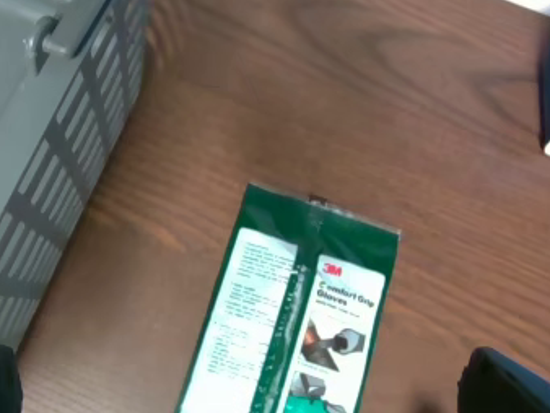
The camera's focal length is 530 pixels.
<question>What move in the plane normal to the approach direction makes the tool tip face the green packet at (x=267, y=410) head-on?</question>
<answer>right: 2.4 cm, down: 25.8 cm</answer>
<question>Please estimate how far the green packet lies ahead of the gripper tips along its pointing axis.</question>
<answer>about 21.7 cm</answer>
